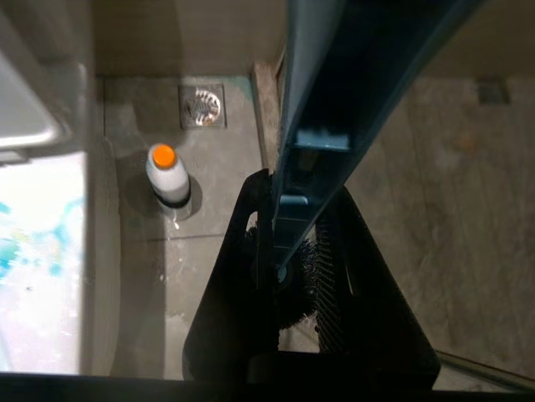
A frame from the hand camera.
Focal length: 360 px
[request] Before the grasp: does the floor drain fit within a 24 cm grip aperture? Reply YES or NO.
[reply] YES
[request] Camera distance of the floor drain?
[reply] 76.6 cm.
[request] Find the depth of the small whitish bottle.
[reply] About 50.6 cm from the camera.
